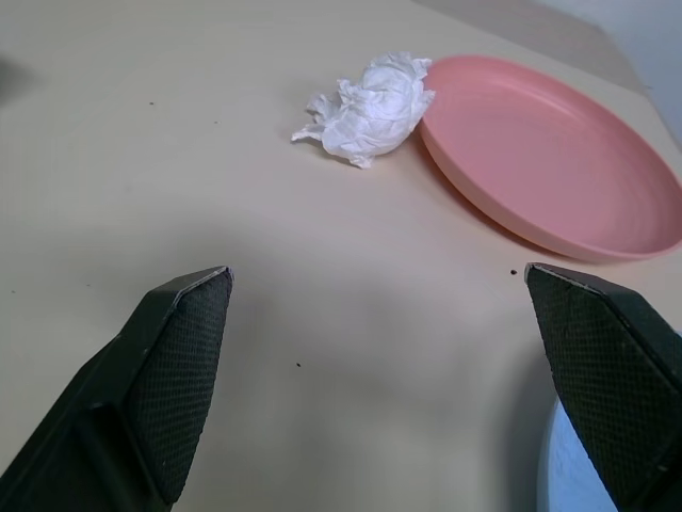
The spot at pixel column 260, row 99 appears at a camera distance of 25.7 centimeters.
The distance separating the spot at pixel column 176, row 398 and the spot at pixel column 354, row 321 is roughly 11.0 centimeters.
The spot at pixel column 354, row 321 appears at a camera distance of 17.4 centimeters.
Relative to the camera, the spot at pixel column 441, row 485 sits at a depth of 14.2 centimeters.
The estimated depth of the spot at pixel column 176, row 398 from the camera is 6.9 centimeters.
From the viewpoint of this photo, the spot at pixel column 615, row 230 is 26.0 centimeters away.
